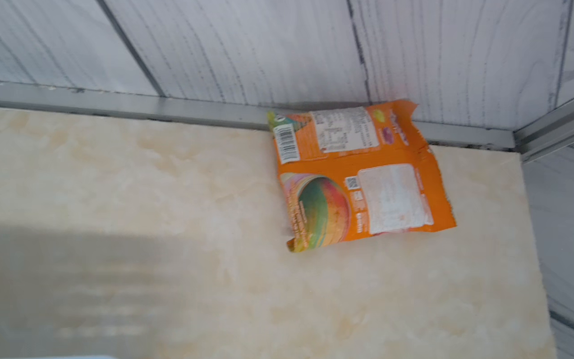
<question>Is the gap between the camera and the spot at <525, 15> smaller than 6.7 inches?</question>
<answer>No.</answer>
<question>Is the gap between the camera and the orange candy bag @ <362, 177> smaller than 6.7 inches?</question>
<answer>No.</answer>
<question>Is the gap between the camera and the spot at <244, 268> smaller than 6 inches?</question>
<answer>No.</answer>
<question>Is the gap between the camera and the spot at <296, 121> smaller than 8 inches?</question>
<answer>No.</answer>
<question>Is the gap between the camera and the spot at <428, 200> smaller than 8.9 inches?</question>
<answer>No.</answer>
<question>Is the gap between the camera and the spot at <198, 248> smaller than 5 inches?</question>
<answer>No.</answer>
